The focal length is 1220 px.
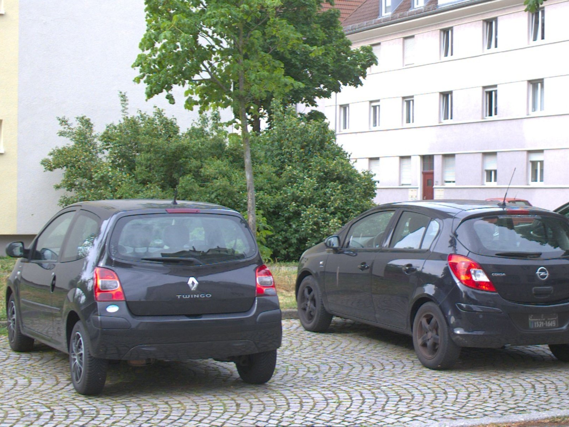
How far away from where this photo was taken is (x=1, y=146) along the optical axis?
81.1 feet

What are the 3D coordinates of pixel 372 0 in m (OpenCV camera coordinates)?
(5.70, -13.65, 78.72)

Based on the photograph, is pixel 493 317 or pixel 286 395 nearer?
pixel 286 395

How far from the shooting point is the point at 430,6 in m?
61.7

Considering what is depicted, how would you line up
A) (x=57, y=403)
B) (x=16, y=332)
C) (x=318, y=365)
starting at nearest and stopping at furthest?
(x=57, y=403) < (x=318, y=365) < (x=16, y=332)

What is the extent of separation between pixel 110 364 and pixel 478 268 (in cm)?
338

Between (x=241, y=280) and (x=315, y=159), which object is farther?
(x=315, y=159)

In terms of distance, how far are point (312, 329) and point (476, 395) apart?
151 inches

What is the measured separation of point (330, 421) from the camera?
874 centimetres

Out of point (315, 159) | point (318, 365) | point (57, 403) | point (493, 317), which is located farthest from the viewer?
point (315, 159)

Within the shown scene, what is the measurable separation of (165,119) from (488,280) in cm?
1351

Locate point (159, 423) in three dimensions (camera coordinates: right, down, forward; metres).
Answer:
(-0.88, 1.47, 8.60)

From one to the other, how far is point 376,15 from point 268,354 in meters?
59.2

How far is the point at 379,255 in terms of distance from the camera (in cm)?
1199

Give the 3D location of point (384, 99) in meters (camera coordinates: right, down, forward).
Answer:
(5.31, -6.01, 64.75)

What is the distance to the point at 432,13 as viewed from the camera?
59.0 meters

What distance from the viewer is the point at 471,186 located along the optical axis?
187 feet

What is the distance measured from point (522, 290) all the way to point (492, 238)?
60 centimetres

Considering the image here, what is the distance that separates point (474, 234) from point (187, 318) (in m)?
3.03

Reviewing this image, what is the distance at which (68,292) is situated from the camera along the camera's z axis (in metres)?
9.05

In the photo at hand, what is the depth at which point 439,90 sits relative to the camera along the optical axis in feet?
196

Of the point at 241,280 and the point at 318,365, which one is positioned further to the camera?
the point at 318,365

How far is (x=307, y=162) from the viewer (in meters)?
24.7
